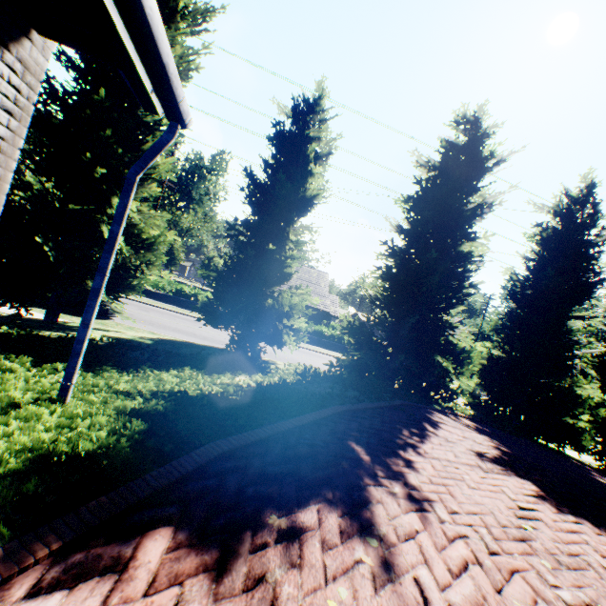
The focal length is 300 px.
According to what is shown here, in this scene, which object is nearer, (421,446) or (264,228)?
(421,446)

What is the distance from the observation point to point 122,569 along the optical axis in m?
1.69

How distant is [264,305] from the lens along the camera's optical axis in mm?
9293

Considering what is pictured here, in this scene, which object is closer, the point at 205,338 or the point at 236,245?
the point at 236,245

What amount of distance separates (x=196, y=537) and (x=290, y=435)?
6.10 ft

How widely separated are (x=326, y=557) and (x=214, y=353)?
24.7 ft

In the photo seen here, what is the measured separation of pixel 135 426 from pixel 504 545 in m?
3.69

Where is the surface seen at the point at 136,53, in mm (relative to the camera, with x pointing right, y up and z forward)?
(-1313, 1964, 2403)

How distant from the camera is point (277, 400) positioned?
5423 millimetres

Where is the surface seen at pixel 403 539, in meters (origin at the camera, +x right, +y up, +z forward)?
(0.83, -1.97, 2.54)

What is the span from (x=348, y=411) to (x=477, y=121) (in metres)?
10.9

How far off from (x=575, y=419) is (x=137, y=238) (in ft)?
52.9

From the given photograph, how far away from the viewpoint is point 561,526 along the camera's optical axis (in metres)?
3.63

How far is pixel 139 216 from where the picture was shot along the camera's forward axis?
9.09m

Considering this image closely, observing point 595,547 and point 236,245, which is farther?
point 236,245

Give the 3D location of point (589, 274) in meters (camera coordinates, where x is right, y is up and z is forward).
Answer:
(11.20, 1.09, 11.97)

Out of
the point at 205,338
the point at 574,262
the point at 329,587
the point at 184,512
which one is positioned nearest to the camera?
the point at 329,587

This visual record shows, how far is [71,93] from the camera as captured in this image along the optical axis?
8045 mm

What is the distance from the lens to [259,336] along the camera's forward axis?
10.1 metres

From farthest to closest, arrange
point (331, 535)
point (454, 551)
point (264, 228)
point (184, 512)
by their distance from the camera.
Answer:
1. point (264, 228)
2. point (454, 551)
3. point (331, 535)
4. point (184, 512)

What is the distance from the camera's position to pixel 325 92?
9.60 meters

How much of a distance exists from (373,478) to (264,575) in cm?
182

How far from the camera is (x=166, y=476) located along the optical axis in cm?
241
